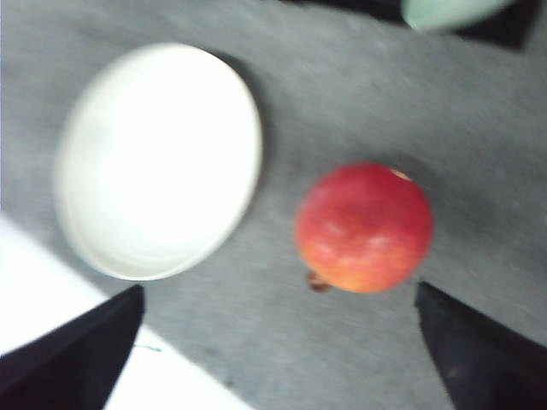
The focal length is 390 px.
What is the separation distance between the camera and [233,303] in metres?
0.305

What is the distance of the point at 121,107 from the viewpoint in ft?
1.200

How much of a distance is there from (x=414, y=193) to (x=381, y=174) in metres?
0.021

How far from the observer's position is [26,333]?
384 mm

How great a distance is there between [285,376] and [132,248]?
16.5 cm

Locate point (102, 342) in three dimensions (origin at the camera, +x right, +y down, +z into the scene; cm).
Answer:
(-4.2, 3.3, 9.1)

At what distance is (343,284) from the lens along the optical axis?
22.1 cm

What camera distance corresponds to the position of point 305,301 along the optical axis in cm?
28.4

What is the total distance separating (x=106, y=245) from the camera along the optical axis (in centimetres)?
33.8

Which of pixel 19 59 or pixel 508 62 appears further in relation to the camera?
pixel 19 59

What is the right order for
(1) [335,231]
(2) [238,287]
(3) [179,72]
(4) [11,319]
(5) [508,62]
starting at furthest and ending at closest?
(4) [11,319] > (3) [179,72] > (2) [238,287] > (5) [508,62] > (1) [335,231]

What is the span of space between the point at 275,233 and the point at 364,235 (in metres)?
0.104

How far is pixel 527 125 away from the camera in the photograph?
247 millimetres

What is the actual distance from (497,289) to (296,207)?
143 mm

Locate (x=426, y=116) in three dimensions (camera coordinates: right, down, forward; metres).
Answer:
(0.101, -0.061, 0.270)

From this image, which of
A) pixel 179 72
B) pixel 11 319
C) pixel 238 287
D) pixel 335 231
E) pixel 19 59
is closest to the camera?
pixel 335 231

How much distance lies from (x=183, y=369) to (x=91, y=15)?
0.367 m

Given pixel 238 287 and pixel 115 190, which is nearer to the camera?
pixel 238 287

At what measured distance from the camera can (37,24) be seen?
44.3 cm

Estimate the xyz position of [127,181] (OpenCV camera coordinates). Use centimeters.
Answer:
(-13.9, -2.0, 35.3)

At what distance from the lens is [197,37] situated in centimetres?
35.4

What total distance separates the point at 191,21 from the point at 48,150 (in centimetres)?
20.0

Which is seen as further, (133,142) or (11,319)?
(11,319)
